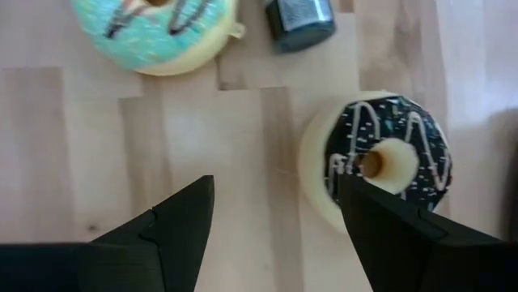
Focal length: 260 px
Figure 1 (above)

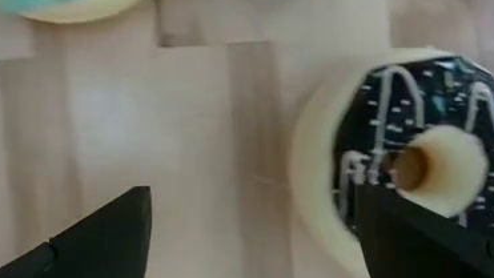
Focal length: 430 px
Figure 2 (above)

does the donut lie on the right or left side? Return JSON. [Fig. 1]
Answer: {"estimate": "right"}
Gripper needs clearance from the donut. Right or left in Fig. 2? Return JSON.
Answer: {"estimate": "left"}
